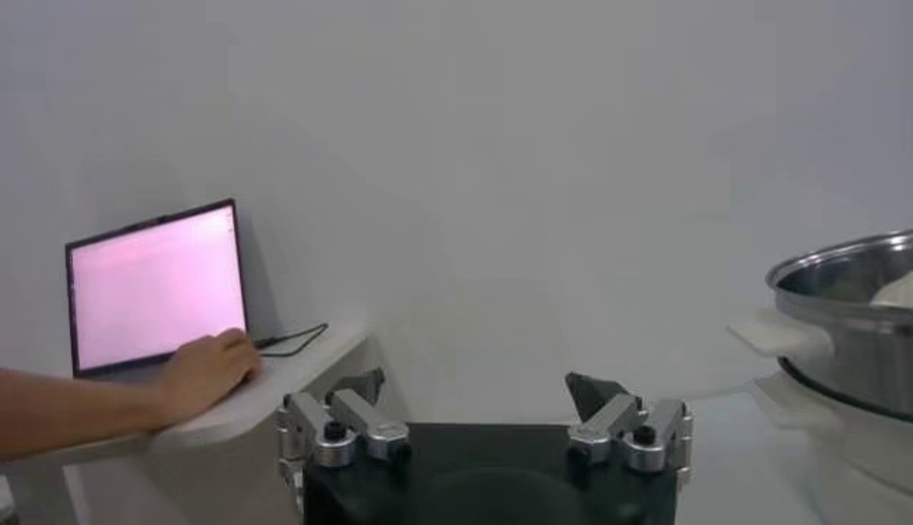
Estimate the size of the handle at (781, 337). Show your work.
True size ≈ 6.9 cm
Opposite edges: (739, 321), (828, 356)
Apparent size = √((828 − 739)² + (356 − 321)²) = 96 px
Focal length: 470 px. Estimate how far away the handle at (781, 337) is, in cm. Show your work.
Depth = focal length × true size / apparent size = 470 × 6.9 / 96 = 33.8 cm
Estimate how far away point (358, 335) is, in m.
0.712
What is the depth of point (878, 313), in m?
0.290
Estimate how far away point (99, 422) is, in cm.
41.8
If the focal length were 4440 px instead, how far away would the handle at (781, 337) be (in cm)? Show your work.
Depth = focal length × true size / apparent size = 4440 × 6.9 / 96 = 319.1 cm
